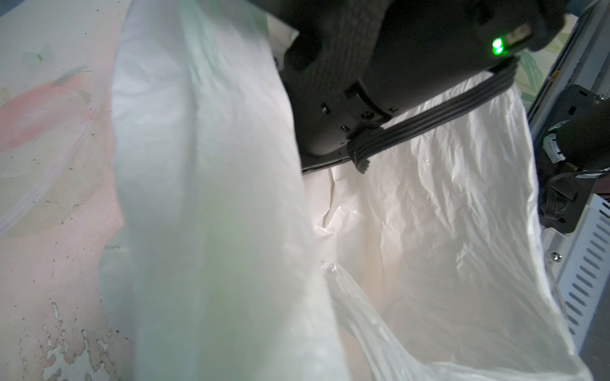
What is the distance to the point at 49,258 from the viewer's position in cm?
23.6

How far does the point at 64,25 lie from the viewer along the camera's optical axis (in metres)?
0.33

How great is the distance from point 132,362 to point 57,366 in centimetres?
7.3

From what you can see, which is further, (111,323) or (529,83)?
(529,83)

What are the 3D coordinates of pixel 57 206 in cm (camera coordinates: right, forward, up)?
(-28.4, 25.2, 0.0)

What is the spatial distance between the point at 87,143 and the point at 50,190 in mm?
67

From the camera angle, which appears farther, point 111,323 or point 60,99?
point 60,99

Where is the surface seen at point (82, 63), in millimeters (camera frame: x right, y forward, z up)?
(-310, 307, 193)

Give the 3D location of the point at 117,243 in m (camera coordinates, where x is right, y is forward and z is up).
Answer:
(-0.204, 0.241, -0.039)

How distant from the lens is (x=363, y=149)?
9.0 cm

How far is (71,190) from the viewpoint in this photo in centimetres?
25.7

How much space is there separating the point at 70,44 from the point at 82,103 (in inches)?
4.30

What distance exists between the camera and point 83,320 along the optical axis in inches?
8.66

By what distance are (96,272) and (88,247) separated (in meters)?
0.03

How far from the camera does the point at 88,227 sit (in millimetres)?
246

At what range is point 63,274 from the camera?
0.762 ft

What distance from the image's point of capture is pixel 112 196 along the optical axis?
0.26 meters

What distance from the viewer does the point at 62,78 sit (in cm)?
30.0

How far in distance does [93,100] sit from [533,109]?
57.1cm
